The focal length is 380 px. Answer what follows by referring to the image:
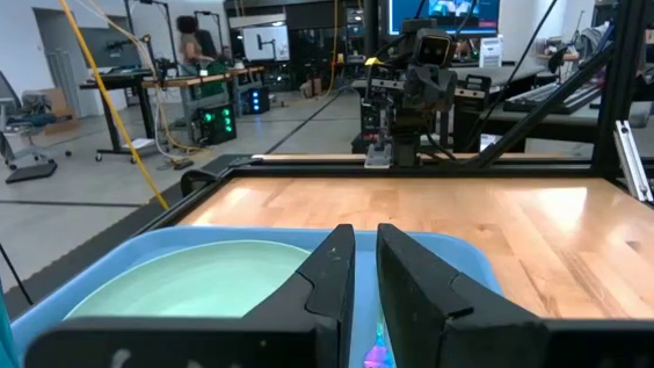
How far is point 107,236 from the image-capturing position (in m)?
2.460

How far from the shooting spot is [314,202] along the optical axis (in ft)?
2.135

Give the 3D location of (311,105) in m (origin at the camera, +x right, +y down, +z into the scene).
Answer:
(-0.261, -1.321, 6.291)

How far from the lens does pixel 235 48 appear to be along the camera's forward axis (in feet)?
18.962

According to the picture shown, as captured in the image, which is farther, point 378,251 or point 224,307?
point 224,307

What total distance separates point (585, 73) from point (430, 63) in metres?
0.311

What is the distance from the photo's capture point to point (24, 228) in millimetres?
2703

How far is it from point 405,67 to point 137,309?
513mm

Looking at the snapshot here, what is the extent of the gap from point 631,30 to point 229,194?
74.6cm

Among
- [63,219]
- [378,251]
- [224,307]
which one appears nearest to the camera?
[378,251]

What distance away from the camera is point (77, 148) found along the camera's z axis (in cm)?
499.2

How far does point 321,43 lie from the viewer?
19.085ft

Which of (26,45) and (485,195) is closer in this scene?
(485,195)

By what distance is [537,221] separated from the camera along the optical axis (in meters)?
0.532

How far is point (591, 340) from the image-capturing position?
3.4cm

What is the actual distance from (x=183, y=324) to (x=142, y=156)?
4877 mm

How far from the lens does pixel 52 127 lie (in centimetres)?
524.2

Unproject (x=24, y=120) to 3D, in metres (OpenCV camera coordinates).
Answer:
(-3.710, -0.784, 4.586)

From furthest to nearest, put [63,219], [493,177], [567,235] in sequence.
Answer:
[63,219] > [493,177] > [567,235]

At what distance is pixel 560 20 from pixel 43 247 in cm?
558.3

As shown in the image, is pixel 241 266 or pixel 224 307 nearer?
pixel 224 307

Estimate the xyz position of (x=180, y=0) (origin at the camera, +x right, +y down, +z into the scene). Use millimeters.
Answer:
(-2127, -2658, 5404)

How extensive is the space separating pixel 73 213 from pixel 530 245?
130.13 inches
